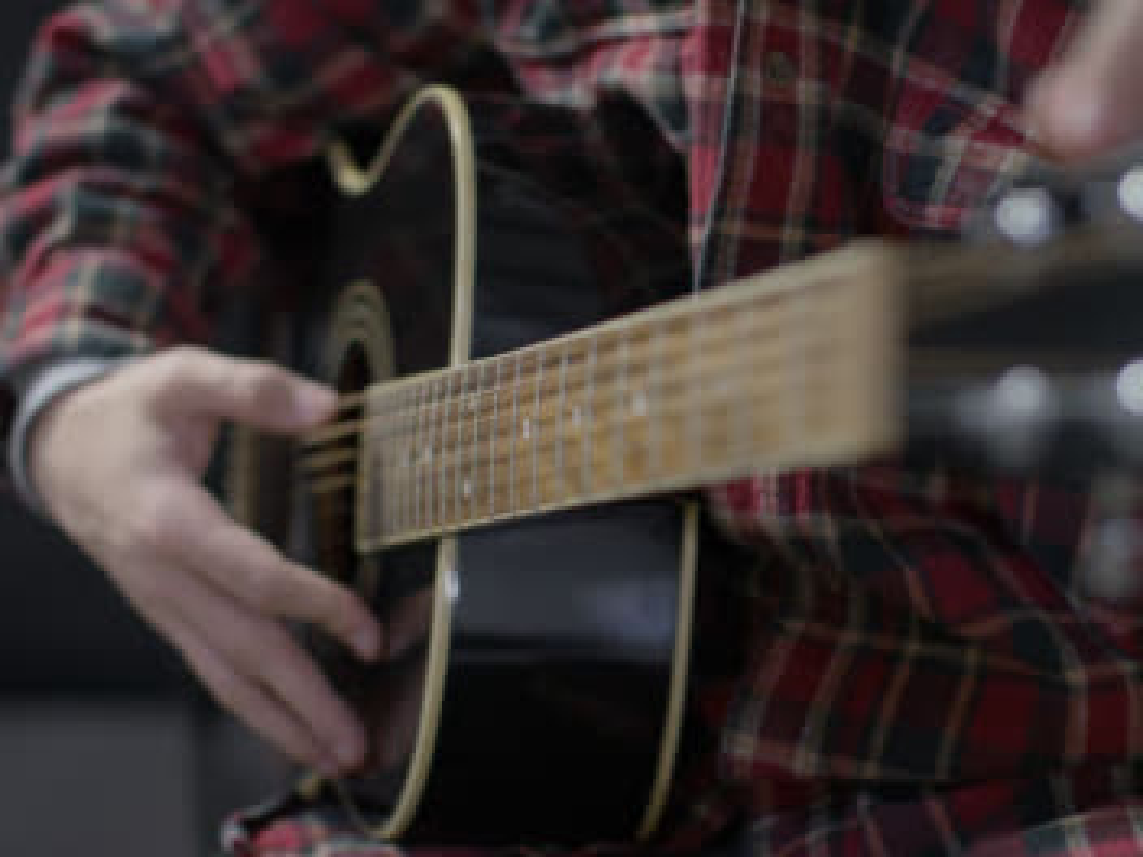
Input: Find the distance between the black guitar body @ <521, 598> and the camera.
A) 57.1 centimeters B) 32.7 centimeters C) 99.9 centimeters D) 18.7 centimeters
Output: C)
